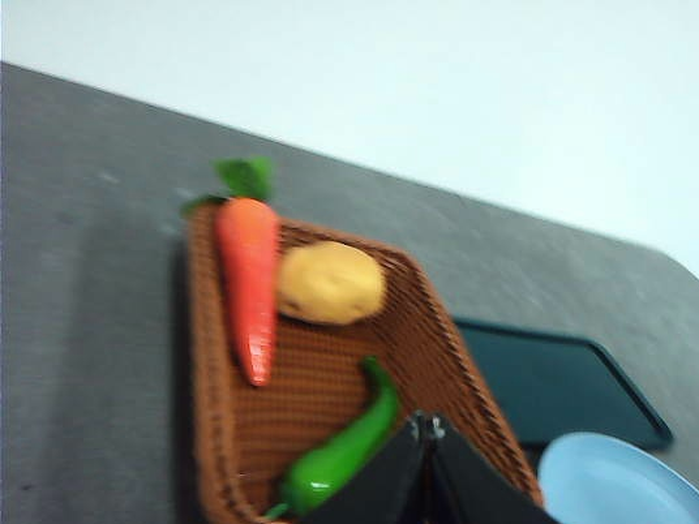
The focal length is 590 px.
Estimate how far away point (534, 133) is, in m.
0.89
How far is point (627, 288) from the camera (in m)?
0.92
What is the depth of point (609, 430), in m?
0.56
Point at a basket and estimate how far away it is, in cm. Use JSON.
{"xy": [320, 391], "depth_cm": 41.6}
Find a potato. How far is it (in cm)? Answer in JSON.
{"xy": [331, 283], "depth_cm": 43.7}
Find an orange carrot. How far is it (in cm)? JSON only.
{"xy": [249, 284], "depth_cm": 40.2}
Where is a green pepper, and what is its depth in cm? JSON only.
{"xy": [342, 447], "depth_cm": 34.1}
